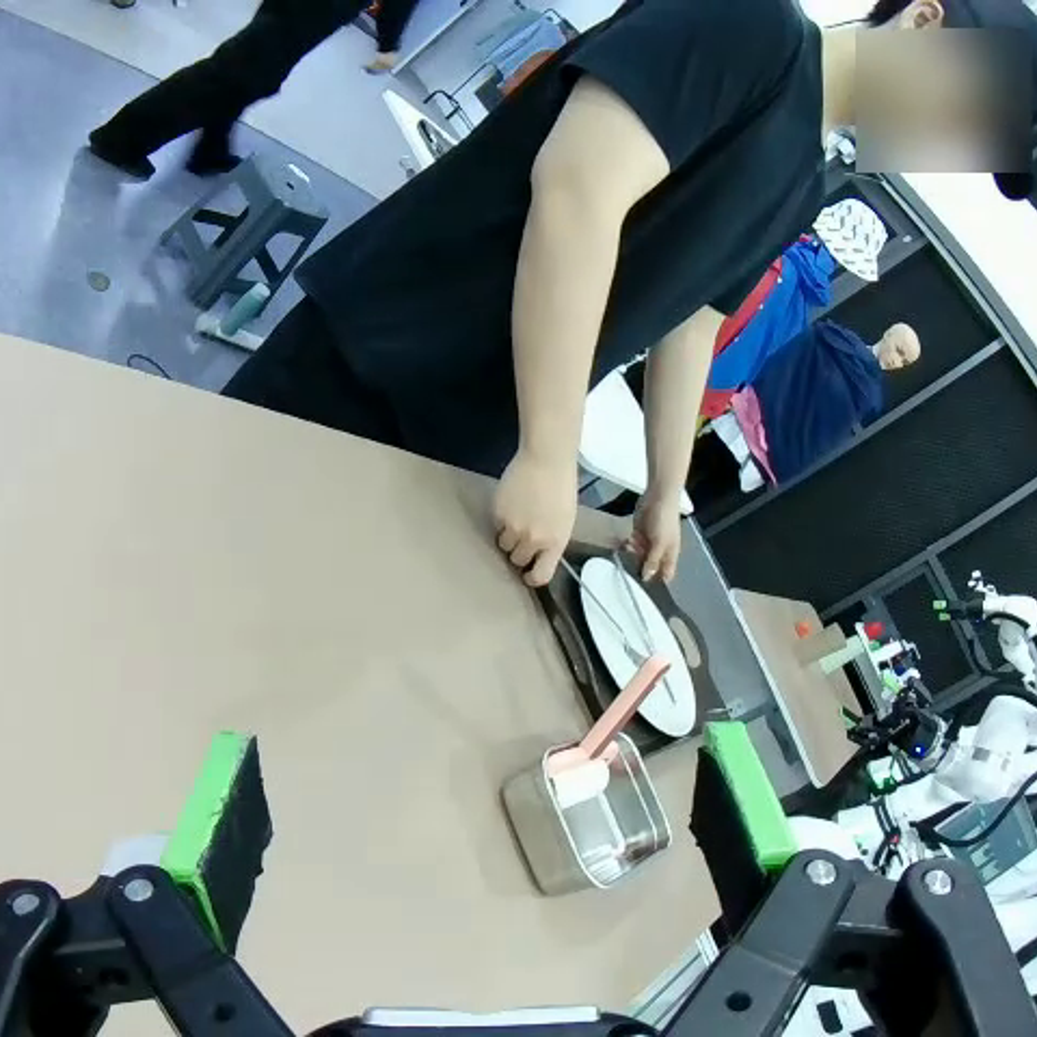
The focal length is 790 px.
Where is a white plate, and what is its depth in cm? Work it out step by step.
Pixel: (666, 711)
Edges: (593, 558), (682, 735)
Size in the image = sqrt((682 - 593)**2 + (735 - 558)**2) = 198 px
Actual size ~ 25.1 cm
Distance from the camera = focal length * actual size / size in the image = 790 * 25.1 / 198 = 100.1 cm
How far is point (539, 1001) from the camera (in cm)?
52.3
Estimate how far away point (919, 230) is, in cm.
398.2
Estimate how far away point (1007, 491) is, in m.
3.66
